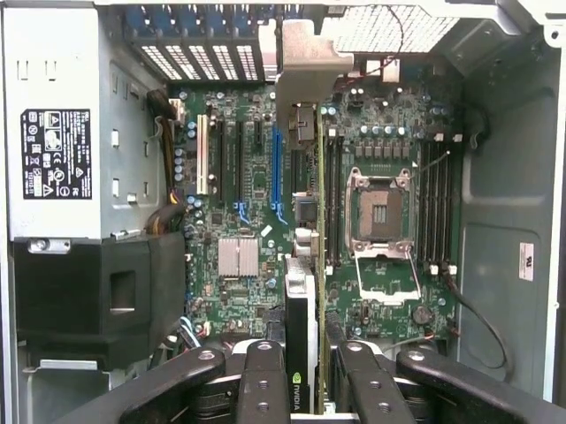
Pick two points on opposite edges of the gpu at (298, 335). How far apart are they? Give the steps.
True span ~ 1.1 cm
Opposite edges: (286, 335), (317, 335)
Span in the image = 317 - 286 = 31 px
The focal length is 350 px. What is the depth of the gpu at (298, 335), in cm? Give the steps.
Distance from the camera = focal length * true span / span in the image = 350 * 1.1 / 31 = 12.4 cm
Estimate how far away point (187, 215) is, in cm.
39.2
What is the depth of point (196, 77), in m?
0.37
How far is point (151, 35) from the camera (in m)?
0.28
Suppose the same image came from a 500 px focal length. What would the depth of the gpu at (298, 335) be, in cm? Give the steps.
Distance from the camera = focal length * true span / span in the image = 500 * 1.1 / 31 = 17.7 cm
